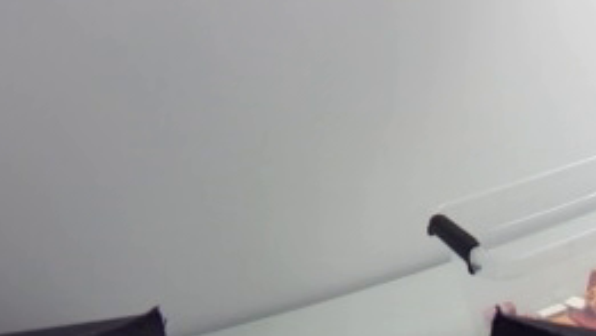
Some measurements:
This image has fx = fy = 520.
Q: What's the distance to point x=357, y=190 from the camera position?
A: 80.8 centimeters
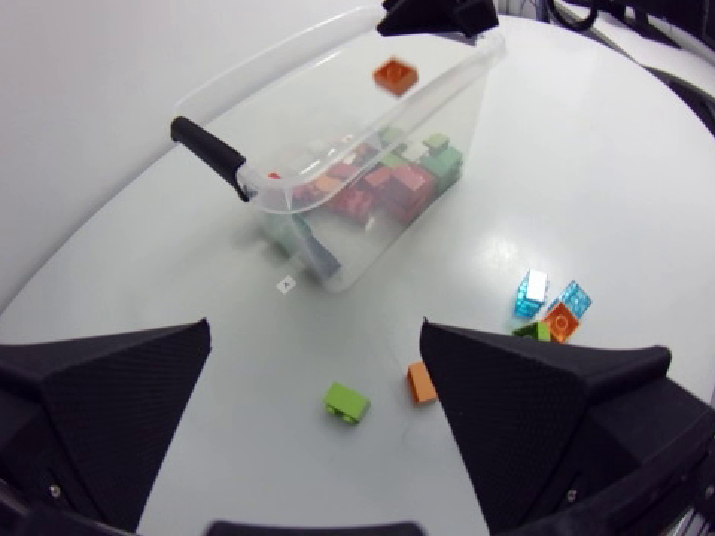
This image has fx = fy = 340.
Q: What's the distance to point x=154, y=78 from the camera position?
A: 41.3 centimeters
